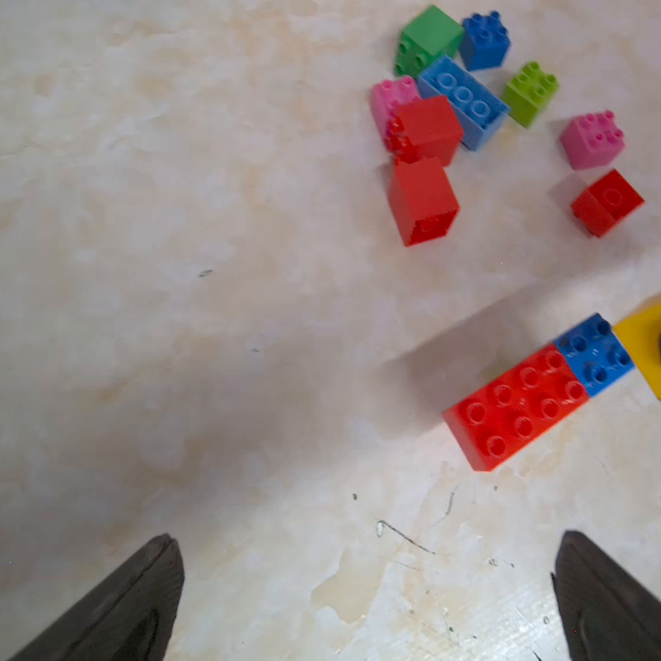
Q: Compared with the spot now at the image centre, does the blue brick at 598,357 slip out of the picture later or earlier when the camera turns left?
a. later
b. earlier
A: b
Q: Measuring the gap starting at the blue brick at 598,357 and ending at the gripper, which direction would the ruler point, from the camera's view, right or left?
a. right
b. left
A: b
